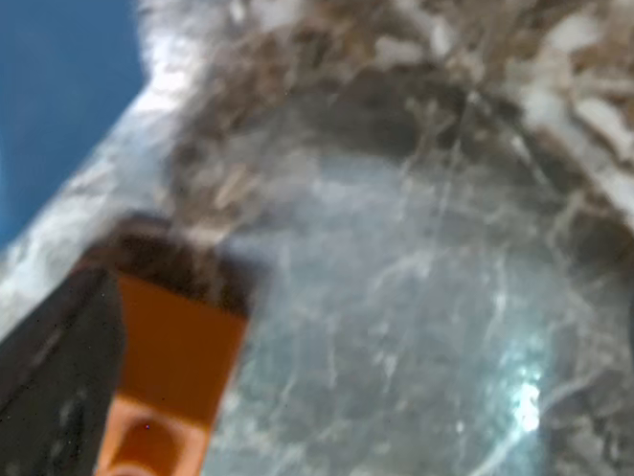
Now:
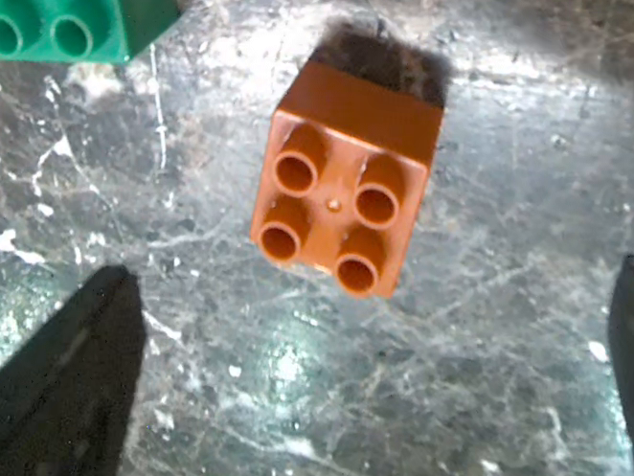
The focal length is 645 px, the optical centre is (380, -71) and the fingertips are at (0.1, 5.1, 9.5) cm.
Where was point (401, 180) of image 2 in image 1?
[172, 449]
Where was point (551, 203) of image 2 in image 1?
[374, 422]
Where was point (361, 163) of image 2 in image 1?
[119, 432]
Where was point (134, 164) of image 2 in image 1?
out of view
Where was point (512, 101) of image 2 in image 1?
[327, 312]
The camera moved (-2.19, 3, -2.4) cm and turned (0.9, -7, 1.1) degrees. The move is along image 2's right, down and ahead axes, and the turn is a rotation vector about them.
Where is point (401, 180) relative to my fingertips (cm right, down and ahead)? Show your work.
In image 1: (172, 449)
Lens distortion: small
Without the rotation = (172, 449) rotated by (-0.9, 7, -1.1) degrees = (264, 453)
Parallax in y = 453 - 180 = 273 px
Pixels from centre = 453 - (-71) = 524 px
Depth = (focal length · move down - pixels from centre · move ahead) / parallax = (645 · 3 - 524 · (-2.4)) / 273 = (1935 - (-1257.6)) / 273 = 3192.6 / 273 = 11.7 cm
Right of the camera ≈ 0.4 cm
Down from the camera ≈ 4.2 cm
Offset = (right, down, depth) - fingertips = (0.4, 4.2, 11.7) - (0.1, 5.1, 9.5) = (0.3, -0.9, 2.2) cm
Would closing now pinch that exact spot? no
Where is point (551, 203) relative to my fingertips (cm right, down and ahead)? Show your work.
In image 1: (374, 422)
Lens distortion: small
Without the rotation = (374, 422) rotated by (-0.9, 7, -1.1) degrees = (463, 441)
Parallax in y = 441 - 203 = 238 px
Pixels from centre = 441 - (-71) = 512 px
Depth = (focal length · move down - pixels from centre · move ahead) / parallax = (645 · 3 - 512 · (-2.4)) / 238 = (1935 - (-1228.8)) / 238 = 3163.8 / 238 = 13.3 cm
Right of the camera ≈ 3.5 cm
Down from the camera ≈ 5.3 cm
Offset = (right, down, depth) - fingertips = (3.5, 5.3, 13.3) - (0.1, 5.1, 9.5) = (3.4, 0.2, 3.8) cm
Would closing now pinch that exact spot? no
